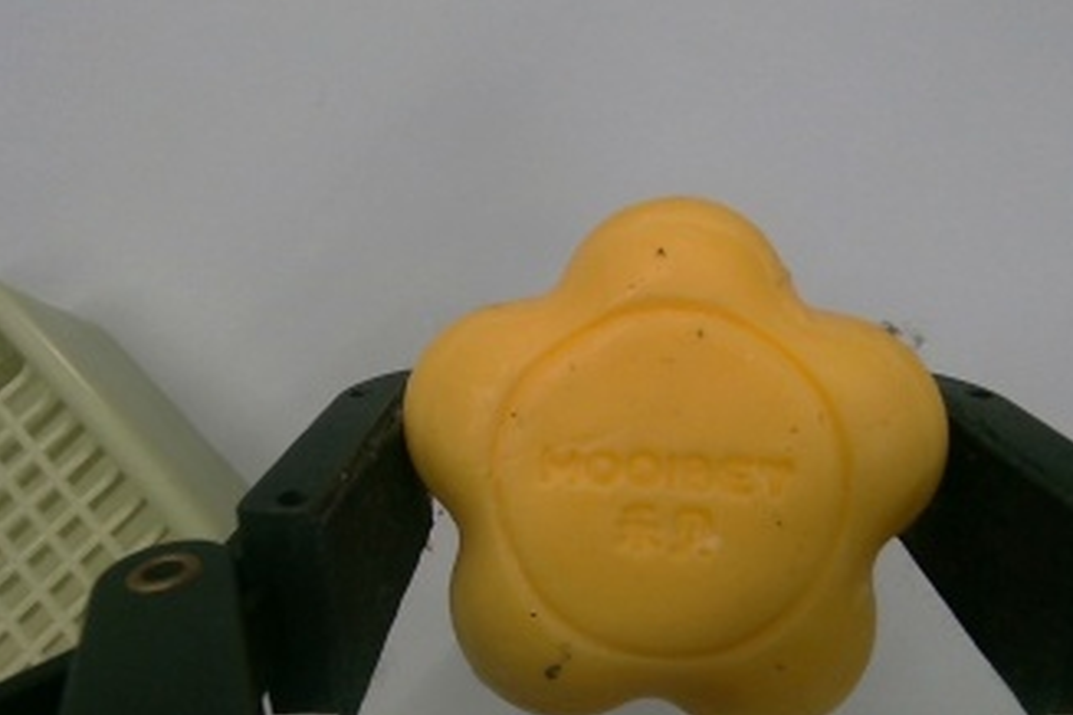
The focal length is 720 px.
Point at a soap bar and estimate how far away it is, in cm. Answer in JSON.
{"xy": [677, 431], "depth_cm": 6.7}
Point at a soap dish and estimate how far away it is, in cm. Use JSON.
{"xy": [54, 470], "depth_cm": 17.2}
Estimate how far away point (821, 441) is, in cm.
6.6
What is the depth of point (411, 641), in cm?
16.8
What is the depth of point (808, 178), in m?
0.199
